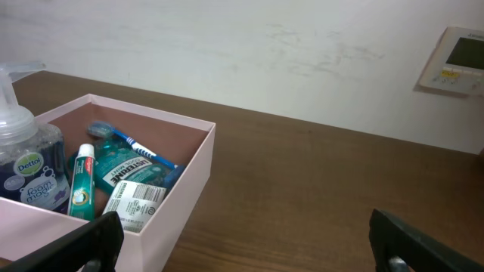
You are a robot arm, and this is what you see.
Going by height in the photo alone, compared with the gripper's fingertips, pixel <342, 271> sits lower.
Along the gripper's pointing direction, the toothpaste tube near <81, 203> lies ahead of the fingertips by 0.14 m.
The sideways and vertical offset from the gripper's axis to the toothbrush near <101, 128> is 0.20 m to the left and 0.07 m down.
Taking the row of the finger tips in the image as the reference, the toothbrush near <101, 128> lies above it.
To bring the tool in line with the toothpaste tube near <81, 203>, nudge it left.
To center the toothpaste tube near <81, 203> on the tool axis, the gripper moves 0.17 m to the left and 0.11 m down.
